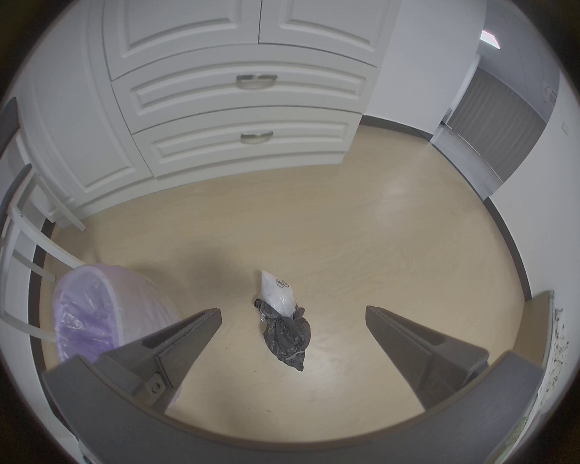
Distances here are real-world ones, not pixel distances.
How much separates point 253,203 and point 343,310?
433 millimetres

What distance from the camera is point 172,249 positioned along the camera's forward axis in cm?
40.9

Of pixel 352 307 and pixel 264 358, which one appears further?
pixel 352 307

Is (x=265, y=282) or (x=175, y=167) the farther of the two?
(x=175, y=167)

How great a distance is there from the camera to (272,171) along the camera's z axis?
0.623 m

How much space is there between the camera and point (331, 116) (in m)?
0.468

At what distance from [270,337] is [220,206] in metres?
0.428

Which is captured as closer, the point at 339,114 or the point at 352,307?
the point at 352,307

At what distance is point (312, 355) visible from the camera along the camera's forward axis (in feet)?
1.040

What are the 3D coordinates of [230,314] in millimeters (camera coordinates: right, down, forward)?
(-147, 202, 346)

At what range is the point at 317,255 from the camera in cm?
45.3

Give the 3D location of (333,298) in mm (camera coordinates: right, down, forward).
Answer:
(116, 177, 393)

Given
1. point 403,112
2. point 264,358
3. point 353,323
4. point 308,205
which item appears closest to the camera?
point 264,358

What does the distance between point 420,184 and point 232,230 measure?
1.030 meters

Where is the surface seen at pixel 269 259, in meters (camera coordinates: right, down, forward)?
(-0.058, 0.074, 0.432)

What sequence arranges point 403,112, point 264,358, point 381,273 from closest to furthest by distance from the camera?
point 264,358 → point 381,273 → point 403,112

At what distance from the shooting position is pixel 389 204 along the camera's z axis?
0.605m

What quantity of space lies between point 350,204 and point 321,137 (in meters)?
0.284

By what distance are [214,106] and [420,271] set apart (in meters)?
0.853

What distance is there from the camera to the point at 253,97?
351 millimetres

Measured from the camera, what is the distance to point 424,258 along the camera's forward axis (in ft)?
1.603

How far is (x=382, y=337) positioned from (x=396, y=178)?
0.912 meters

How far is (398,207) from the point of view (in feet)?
1.990
